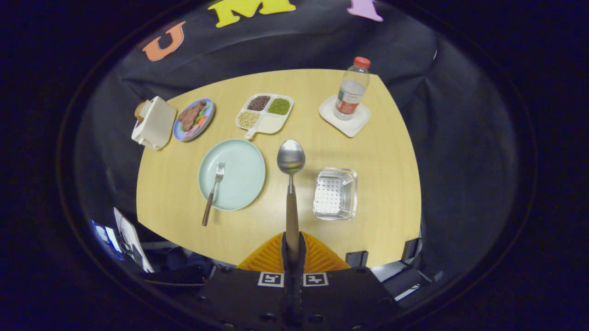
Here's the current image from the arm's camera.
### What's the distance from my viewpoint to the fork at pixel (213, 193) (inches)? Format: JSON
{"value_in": 13.2}

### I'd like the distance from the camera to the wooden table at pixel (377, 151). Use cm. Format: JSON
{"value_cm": 37.1}

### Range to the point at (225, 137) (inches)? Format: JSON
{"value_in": 16.4}

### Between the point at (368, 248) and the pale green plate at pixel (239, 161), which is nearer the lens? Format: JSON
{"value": "point at (368, 248)"}

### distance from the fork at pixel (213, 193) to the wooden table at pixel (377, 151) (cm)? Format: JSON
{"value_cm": 46.1}

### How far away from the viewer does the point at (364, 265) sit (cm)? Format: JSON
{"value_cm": 26.0}

